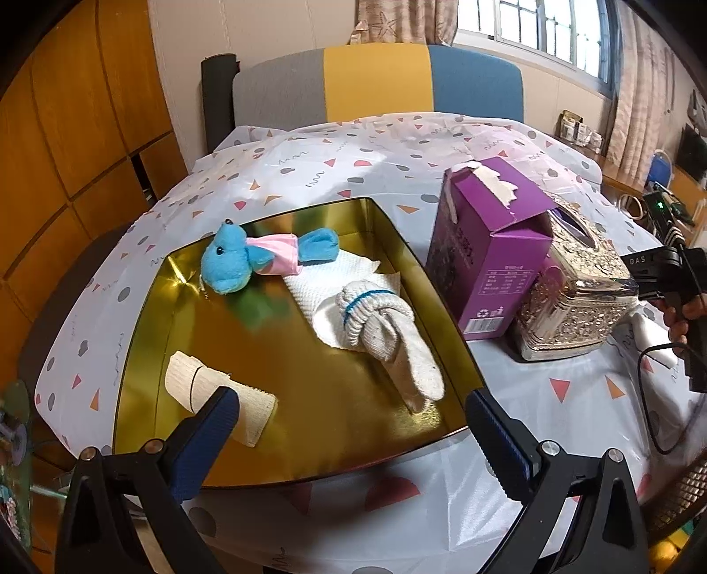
Point [282, 310] and point [353, 310]: distance in metres? Answer in a sentence.
Point [282, 310] and point [353, 310] sit about 0.102 m from each other.
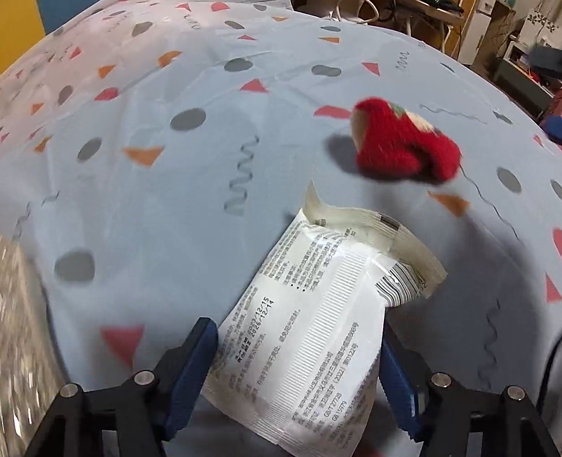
Point [326, 348] and point [154, 162]: distance in metres? Answer in a sentence.
Point [326, 348] and point [154, 162] sit about 0.171 m from each other.
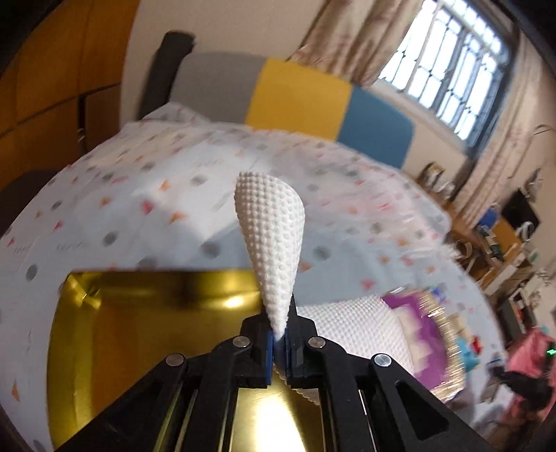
Point [116, 243] and point [343, 104]: distance in metres? Answer in a sentence.
Point [116, 243] and point [343, 104] sit about 0.920 m from each other.
